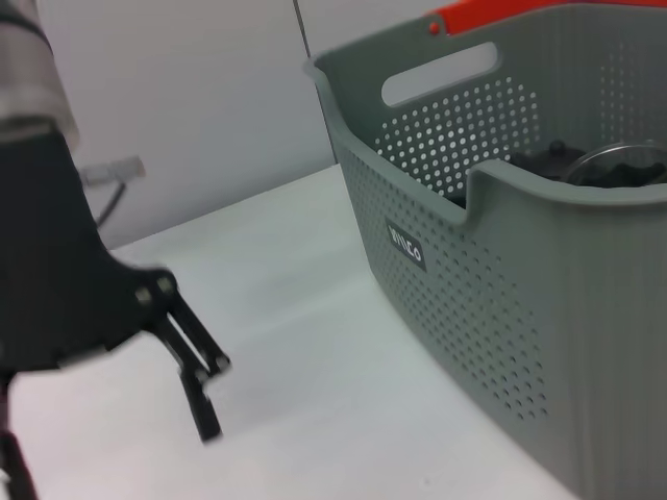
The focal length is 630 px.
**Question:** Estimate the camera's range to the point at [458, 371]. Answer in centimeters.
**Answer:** Around 39.9 cm

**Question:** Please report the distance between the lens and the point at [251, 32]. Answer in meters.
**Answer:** Around 0.711 m

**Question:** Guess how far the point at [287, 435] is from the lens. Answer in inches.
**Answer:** Around 16.6 in

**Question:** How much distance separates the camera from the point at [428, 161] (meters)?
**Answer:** Around 0.574 m

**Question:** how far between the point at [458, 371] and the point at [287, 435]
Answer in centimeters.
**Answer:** Around 12.1 cm

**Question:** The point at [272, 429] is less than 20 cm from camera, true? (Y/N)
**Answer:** N

